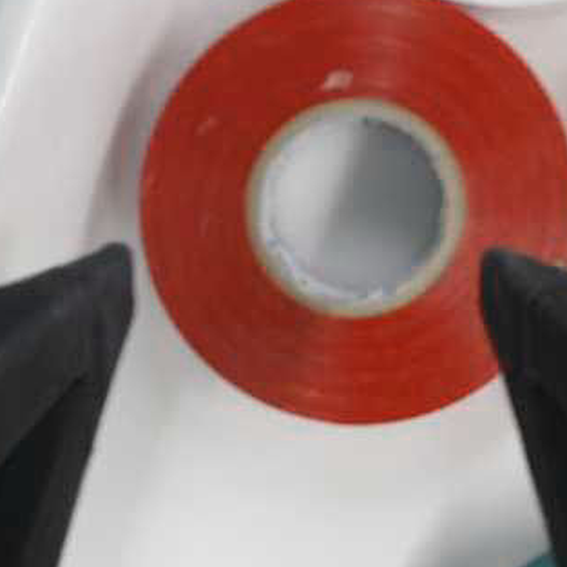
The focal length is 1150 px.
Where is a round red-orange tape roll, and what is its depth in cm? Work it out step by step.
Location: (374, 55)
Opposite edges: (237, 384), (472, 18)
Size in pixels = √((472 - 237)² + (384 - 18)²) = 435 px
True size ≈ 7.4 cm
Depth = focal length × true size / size in pixels = 1150 × 7.4 / 435 = 19.6 cm
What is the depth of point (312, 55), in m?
0.195
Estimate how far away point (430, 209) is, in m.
0.213
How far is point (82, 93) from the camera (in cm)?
19.6
